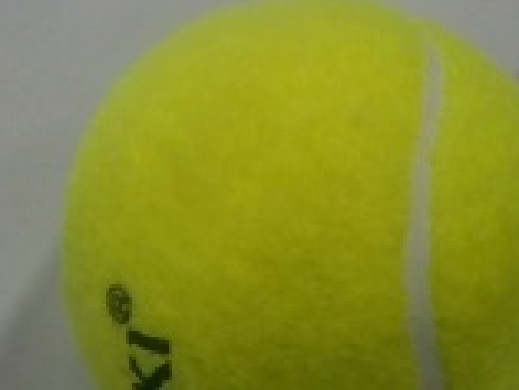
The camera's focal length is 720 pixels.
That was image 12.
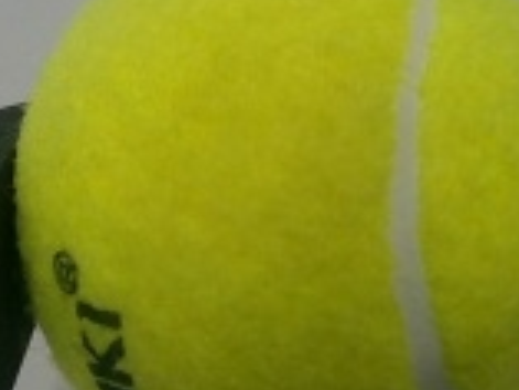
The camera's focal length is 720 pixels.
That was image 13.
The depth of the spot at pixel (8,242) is 0.08 metres.
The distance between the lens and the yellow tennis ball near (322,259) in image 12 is 0.06 metres.
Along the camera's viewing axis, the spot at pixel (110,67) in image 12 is 0.14 metres out.
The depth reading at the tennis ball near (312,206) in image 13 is 0.05 metres.
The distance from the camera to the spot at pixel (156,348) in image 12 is 0.07 metres.
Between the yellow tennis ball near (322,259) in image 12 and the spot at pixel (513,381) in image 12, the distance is 0.03 metres.
